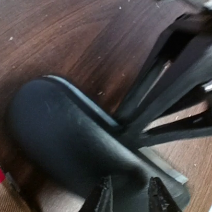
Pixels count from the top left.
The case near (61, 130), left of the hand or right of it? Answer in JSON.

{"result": "left"}

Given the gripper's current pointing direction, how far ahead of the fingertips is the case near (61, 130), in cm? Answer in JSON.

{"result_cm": 1.8}

